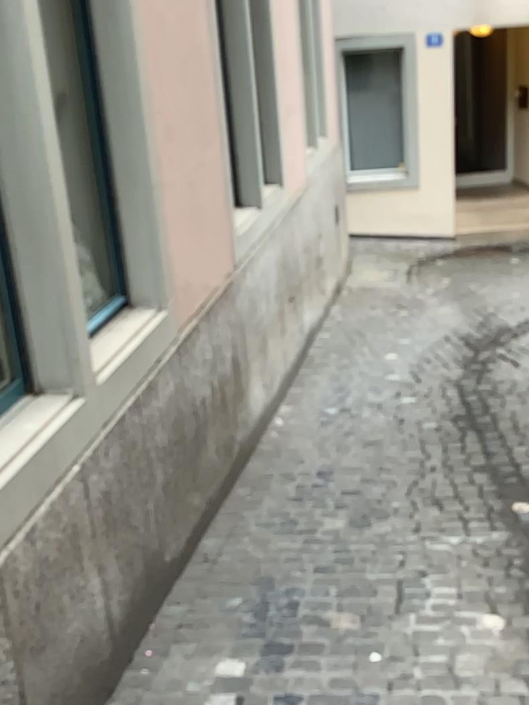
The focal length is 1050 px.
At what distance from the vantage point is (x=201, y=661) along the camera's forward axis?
3.28 meters

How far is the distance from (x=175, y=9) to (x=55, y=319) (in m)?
1.95

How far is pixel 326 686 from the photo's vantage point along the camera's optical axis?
3.07 m

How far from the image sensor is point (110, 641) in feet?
10.5

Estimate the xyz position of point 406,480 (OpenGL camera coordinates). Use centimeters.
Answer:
(66, -59, -482)

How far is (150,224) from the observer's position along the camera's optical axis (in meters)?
4.05

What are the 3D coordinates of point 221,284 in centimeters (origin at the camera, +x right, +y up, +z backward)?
(-20, 31, -491)

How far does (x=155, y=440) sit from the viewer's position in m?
3.74

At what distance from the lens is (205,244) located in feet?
15.8

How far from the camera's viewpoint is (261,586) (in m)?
3.84

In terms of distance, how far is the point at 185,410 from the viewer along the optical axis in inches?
165

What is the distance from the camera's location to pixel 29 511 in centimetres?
261

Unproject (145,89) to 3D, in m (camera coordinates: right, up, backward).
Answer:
(-0.44, 0.98, -4.03)
